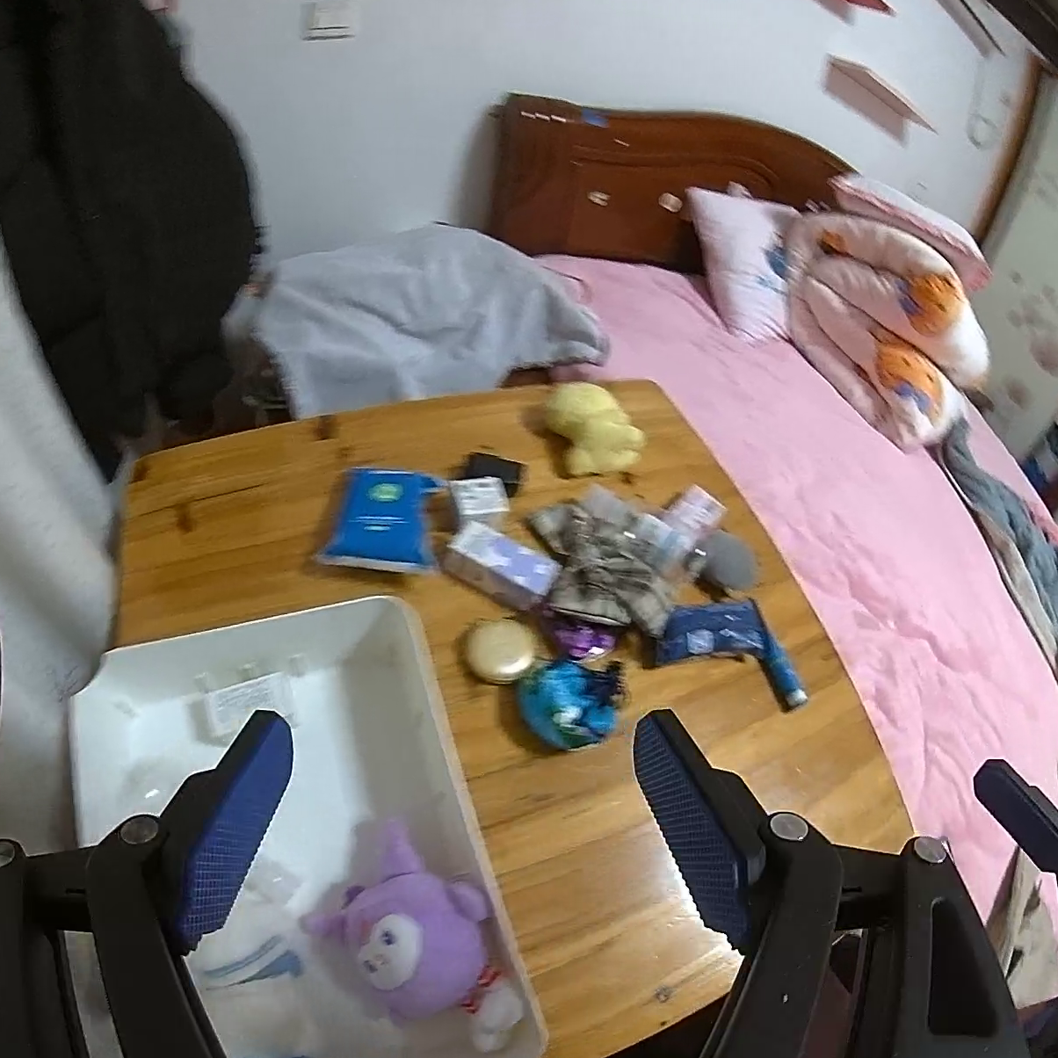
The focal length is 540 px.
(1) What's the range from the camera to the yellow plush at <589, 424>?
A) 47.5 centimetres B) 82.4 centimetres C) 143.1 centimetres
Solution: A) 47.5 centimetres
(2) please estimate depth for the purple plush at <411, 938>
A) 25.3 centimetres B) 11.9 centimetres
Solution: A) 25.3 centimetres
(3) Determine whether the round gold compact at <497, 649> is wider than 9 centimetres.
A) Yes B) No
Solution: B) No
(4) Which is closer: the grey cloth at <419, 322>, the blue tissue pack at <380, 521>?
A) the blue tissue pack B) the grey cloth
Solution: A) the blue tissue pack
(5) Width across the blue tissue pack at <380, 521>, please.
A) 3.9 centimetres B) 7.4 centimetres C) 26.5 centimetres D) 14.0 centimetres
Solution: B) 7.4 centimetres
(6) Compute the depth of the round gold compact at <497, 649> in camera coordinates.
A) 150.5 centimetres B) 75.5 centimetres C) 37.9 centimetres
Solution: C) 37.9 centimetres
